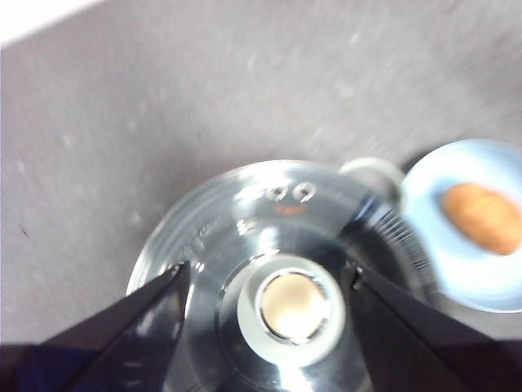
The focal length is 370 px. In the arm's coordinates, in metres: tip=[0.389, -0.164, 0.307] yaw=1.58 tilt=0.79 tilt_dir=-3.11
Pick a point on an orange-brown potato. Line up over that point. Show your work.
Orange-brown potato: pixel (481, 211)
Where the gripper would land: (272, 312)
Offset right in the image ≈ 0.222 m
Offset up in the image ≈ 0.118 m
Image right, in the arm's axes = (cos(yaw), sin(yaw)) = (cos(1.58), sin(1.58)) = (-0.009, 1.000)
Image up, in the arm's axes = (-sin(yaw), cos(yaw)) = (-1.000, -0.009)
Move = offset right * image right + offset up * image up = 0.222 * (-0.009, 1.000) + 0.118 * (-1.000, -0.009) = (-0.120, 0.221) m
New position = tip + move = (0.389, -0.164) + (-0.120, 0.221) = (0.269, 0.057) m
Distance to move = sqrt((-0.120)^2 + 0.221^2) = 0.251 m
Lined up to begin with (within 0.02 m)? 0.251 >= 0.02, so no
